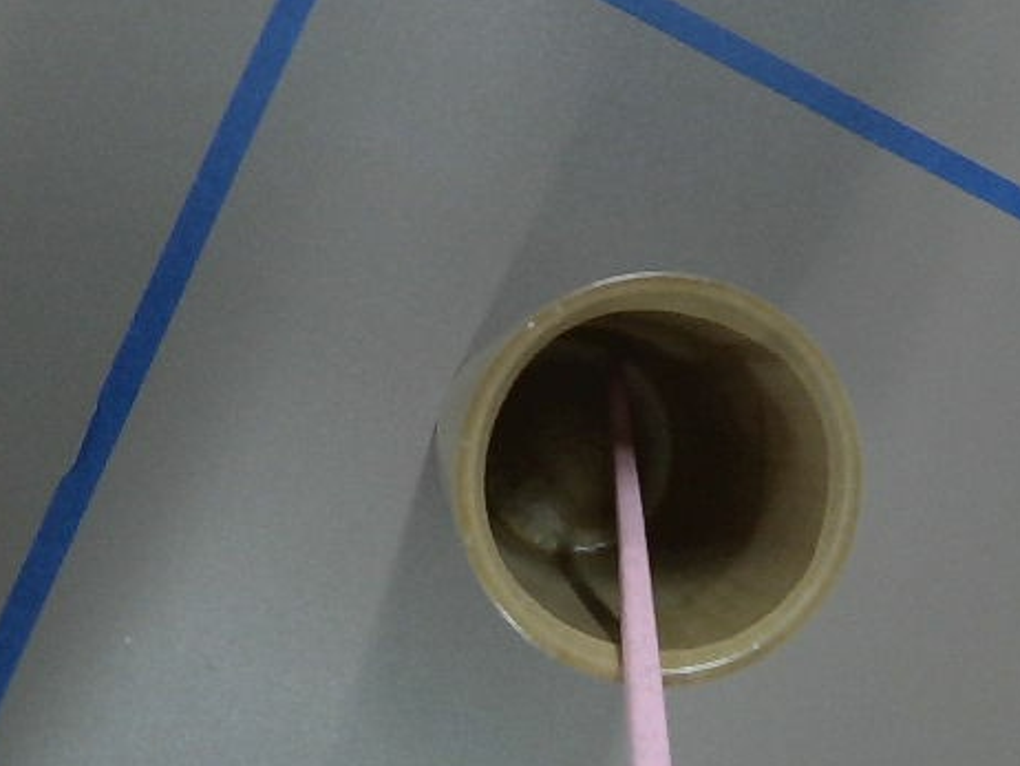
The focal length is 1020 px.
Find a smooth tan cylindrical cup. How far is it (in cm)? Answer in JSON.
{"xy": [787, 427], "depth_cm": 22.7}
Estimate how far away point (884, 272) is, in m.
0.338
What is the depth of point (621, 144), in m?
0.322
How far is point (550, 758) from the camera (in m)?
0.331
